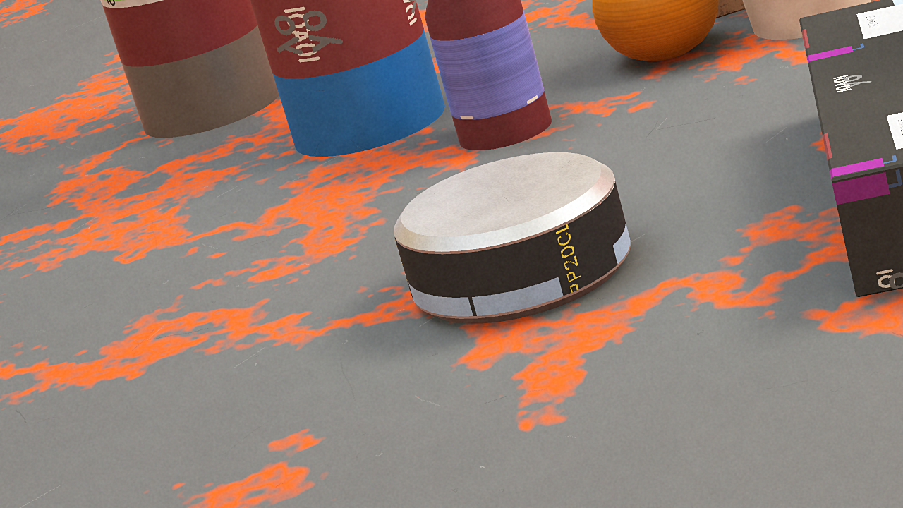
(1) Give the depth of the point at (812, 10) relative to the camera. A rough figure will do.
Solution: 0.99 m.
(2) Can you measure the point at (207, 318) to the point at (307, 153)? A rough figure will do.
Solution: 0.19 m.
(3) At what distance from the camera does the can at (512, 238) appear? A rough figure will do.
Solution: 0.76 m.
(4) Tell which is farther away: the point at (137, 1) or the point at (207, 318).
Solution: The point at (137, 1).
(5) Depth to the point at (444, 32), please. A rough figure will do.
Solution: 0.95 m.
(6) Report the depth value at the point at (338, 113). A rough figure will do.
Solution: 1.01 m.
